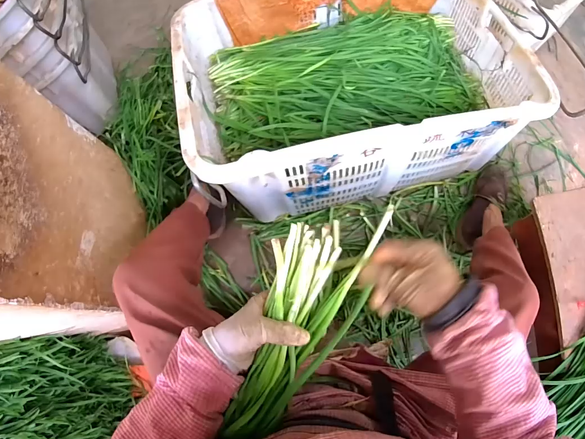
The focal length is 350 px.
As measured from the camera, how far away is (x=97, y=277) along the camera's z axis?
50.0 cm

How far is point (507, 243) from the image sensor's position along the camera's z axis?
1.823 ft

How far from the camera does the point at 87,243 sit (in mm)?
503

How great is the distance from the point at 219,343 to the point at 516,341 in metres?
0.287

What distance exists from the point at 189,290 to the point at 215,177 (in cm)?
16.9

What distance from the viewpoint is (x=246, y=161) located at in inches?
19.39

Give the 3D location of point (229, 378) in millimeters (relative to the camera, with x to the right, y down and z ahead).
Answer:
(-62, 154, 309)

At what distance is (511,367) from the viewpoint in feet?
0.797

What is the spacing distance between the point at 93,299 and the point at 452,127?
0.633 m

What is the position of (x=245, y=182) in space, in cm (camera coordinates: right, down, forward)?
(-7.6, -6.1, 55.5)

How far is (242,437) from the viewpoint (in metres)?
0.325

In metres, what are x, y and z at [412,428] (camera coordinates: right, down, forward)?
(0.154, 0.259, 0.357)

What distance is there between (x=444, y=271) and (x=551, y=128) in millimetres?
941

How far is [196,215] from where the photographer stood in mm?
699

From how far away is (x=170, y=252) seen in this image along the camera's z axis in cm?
52.1

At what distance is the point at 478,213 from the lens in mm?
744

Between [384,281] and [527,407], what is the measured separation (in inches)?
7.42
